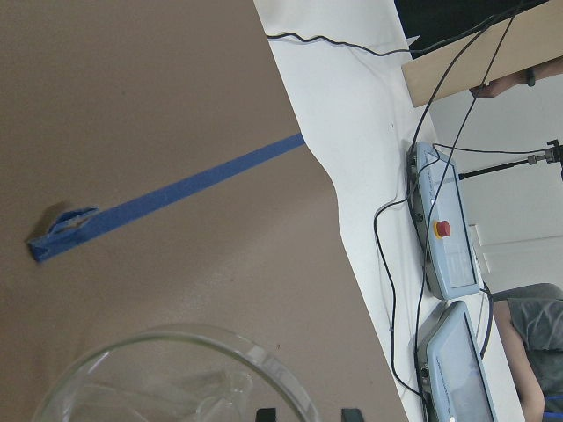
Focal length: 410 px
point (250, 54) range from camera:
0.307 m.
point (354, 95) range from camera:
0.674 m.
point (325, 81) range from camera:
0.611 m.
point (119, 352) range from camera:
0.192 m.
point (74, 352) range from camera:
0.176 m.
